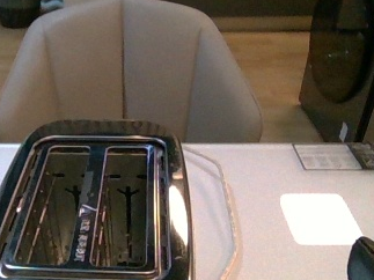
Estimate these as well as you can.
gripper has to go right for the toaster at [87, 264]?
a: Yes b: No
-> b
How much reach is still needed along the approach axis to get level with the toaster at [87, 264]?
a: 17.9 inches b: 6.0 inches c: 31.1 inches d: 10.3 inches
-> b
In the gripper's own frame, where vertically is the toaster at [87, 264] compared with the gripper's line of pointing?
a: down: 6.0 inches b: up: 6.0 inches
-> a
